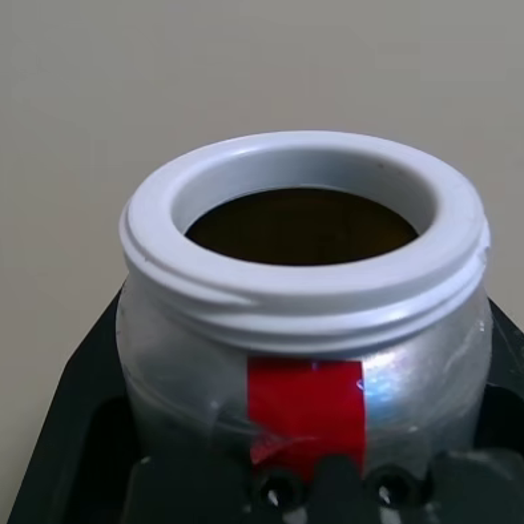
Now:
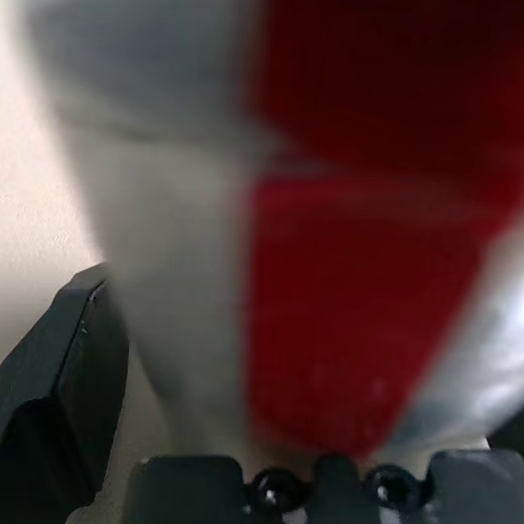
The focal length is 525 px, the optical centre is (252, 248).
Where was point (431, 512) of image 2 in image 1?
on the gripper
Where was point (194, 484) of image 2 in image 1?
on the gripper
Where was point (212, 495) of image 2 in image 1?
on the gripper
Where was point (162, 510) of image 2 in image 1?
on the gripper
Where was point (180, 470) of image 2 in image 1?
on the gripper
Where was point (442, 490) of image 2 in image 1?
on the gripper
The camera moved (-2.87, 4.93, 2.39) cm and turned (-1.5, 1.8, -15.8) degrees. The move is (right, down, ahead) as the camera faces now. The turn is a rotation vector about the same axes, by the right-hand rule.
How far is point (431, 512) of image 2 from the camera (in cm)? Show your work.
Match in image 1: it moves with the camera, so can't triangulate
Depth ≈ 5.7 cm
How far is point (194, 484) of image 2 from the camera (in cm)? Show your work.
Match in image 1: it moves with the camera, so can't triangulate
Depth ≈ 6.2 cm
